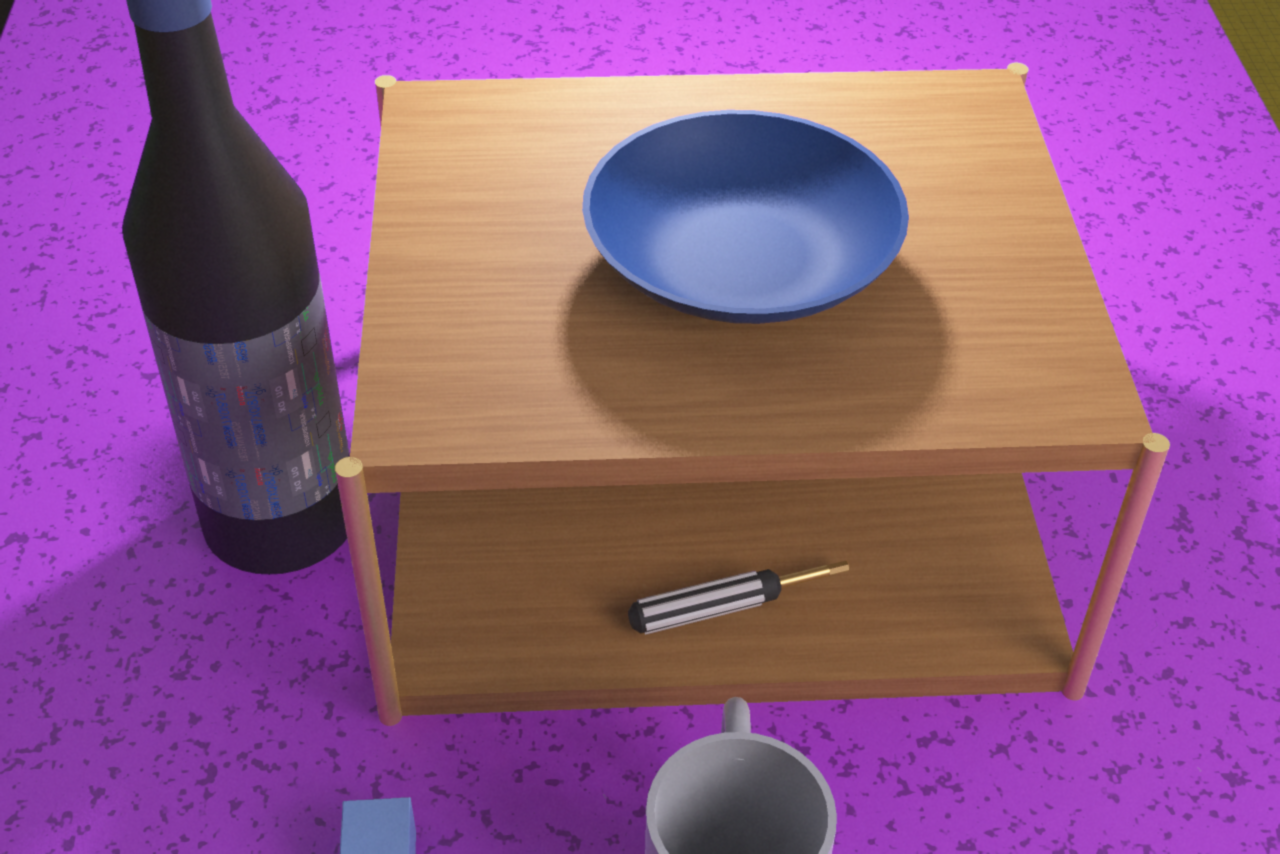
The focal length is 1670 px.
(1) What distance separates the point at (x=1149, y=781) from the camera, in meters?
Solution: 0.722 m
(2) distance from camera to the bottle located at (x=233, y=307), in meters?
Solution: 0.677 m
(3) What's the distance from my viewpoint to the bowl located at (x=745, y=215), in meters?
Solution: 0.726 m
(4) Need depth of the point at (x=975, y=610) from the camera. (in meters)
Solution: 0.768 m
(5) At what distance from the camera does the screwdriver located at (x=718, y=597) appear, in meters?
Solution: 0.754 m
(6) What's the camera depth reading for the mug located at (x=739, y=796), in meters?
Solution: 0.657 m
